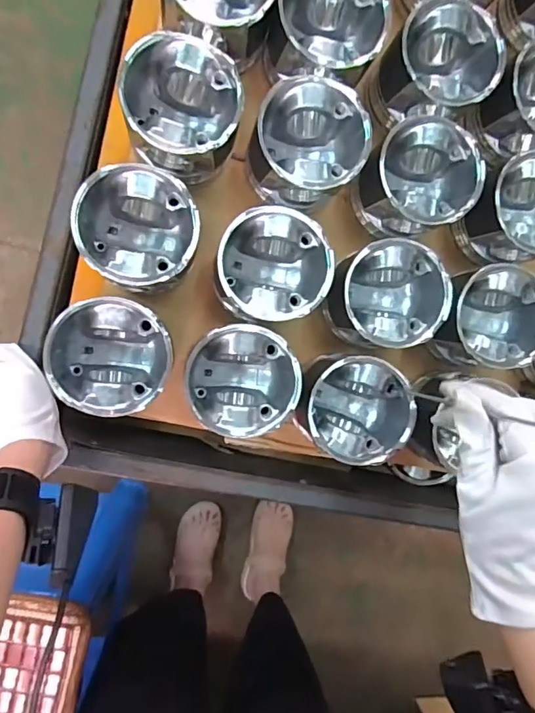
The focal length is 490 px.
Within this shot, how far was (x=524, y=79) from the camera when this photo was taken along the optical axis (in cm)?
46.0

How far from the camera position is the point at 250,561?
110.0cm

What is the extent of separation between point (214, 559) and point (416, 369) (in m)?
0.835

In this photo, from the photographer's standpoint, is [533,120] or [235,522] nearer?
[533,120]

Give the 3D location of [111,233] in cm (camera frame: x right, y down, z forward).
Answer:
(-13.5, -10.6, 42.1)

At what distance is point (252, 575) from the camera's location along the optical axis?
1091mm

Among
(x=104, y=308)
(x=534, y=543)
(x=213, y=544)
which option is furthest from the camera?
(x=213, y=544)

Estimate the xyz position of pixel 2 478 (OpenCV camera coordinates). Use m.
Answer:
(-0.184, 0.084, 0.339)

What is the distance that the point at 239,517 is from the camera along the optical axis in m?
1.137

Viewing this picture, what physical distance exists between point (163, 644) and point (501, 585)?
31.70 inches

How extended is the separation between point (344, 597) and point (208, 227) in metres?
1.043

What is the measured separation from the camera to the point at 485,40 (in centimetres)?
42.7

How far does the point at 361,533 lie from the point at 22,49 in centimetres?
131.8

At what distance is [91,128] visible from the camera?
440mm

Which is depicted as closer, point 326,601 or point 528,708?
point 528,708

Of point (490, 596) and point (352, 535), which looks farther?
point (352, 535)

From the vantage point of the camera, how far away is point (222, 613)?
3.639 feet

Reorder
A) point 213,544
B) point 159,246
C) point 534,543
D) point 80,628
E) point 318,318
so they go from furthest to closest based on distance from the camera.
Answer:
point 213,544 > point 80,628 > point 318,318 > point 159,246 > point 534,543

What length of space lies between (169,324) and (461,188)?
298 millimetres

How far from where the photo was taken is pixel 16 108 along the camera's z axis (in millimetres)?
1023

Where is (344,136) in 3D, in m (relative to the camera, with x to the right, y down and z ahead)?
(0.068, -0.195, 0.434)

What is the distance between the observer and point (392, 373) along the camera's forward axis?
418 mm

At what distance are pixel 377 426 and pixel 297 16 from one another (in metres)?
0.370
